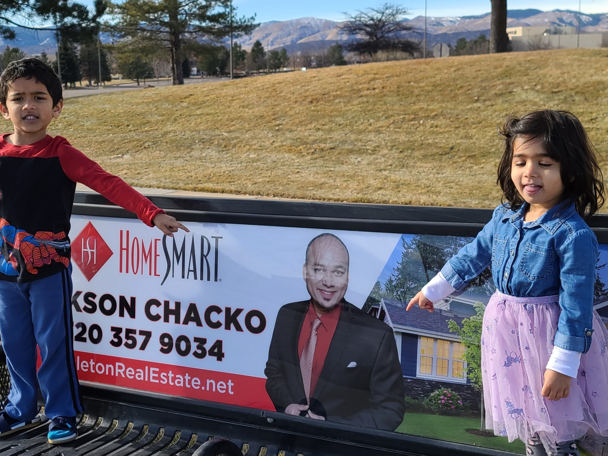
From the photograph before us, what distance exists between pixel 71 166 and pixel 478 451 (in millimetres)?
1569

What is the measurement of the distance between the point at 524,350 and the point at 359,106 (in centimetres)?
1686

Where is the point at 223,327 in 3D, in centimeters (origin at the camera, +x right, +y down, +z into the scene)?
(-27, 34, 256)

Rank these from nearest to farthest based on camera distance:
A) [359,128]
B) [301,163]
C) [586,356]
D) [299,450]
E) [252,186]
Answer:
[586,356], [299,450], [252,186], [301,163], [359,128]

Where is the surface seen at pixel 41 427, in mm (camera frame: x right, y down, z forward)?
(-919, 700, 2656)

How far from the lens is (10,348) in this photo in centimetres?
259

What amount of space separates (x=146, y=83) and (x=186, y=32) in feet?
102

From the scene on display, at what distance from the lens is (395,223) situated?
227 centimetres

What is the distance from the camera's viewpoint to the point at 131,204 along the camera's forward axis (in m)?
2.47

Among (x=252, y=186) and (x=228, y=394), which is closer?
(x=228, y=394)

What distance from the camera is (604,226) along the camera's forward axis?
208 centimetres

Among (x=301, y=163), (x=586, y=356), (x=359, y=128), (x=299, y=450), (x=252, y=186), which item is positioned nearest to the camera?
(x=586, y=356)

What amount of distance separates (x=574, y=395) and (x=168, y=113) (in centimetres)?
1949

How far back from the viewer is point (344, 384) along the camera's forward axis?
238cm

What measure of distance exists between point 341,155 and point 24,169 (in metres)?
11.9

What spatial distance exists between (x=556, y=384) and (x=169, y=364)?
1327mm

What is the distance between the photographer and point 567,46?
190 feet

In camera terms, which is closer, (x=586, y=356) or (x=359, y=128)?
(x=586, y=356)

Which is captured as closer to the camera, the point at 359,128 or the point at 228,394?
the point at 228,394

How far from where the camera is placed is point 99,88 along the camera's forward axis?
60.0 m

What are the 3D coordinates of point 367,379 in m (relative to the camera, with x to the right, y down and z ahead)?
(0.20, 0.47, 2.34)

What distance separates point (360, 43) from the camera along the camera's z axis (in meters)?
59.6

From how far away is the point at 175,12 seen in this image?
1757 inches
